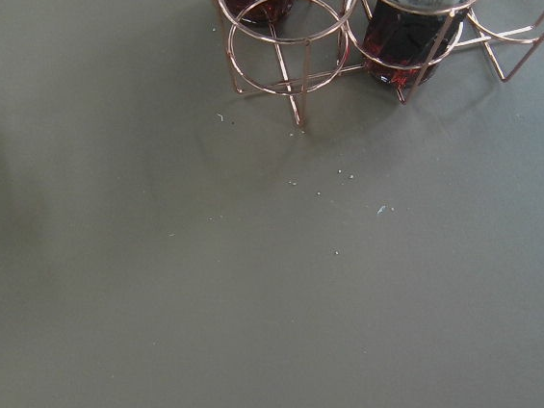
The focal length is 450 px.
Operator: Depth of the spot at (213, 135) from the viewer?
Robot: 370 mm
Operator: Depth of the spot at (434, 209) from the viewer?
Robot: 348 mm
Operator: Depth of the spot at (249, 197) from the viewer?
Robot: 355 mm
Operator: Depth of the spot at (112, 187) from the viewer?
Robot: 360 mm
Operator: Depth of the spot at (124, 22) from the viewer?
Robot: 403 mm
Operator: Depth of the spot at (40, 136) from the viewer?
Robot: 374 mm
